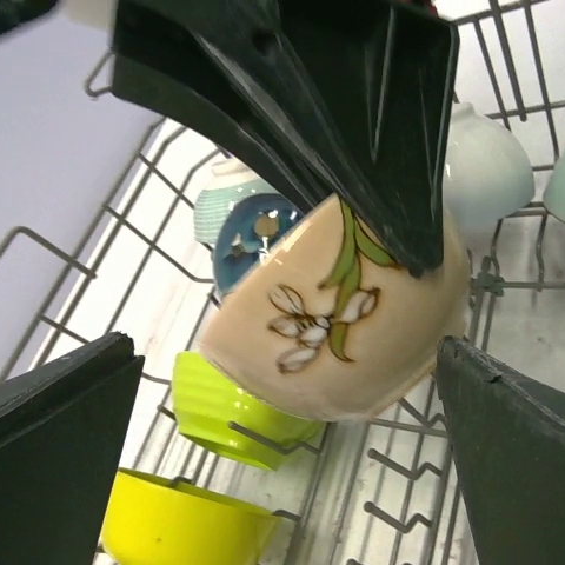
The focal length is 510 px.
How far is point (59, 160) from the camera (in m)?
0.720
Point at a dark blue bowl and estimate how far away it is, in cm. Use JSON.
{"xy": [264, 217], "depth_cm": 34.7}
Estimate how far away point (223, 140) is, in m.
0.179
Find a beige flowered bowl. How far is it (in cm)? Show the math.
Location: (326, 330)
Opposite edges: (281, 241), (419, 379)
Span in the image = sqrt((419 - 281)^2 + (379 - 241)^2) = 195 px
Physical span ≈ 6.5 cm
Distance from the camera = focal length * physical span / span in the image = 510 * 6.5 / 195 = 17.0 cm
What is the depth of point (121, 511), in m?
0.276
